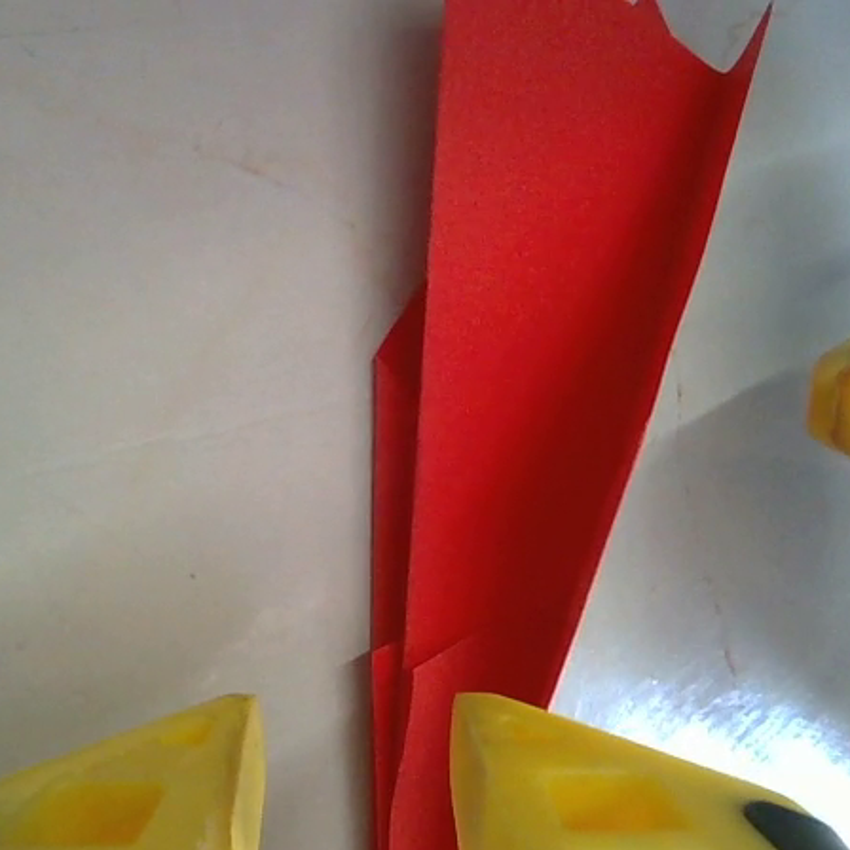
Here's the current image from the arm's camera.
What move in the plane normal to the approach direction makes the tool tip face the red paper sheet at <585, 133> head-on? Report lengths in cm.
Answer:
Right by 4.1 cm, up by 6.6 cm.
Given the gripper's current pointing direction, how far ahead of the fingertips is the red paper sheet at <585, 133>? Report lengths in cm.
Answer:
7.7 cm.
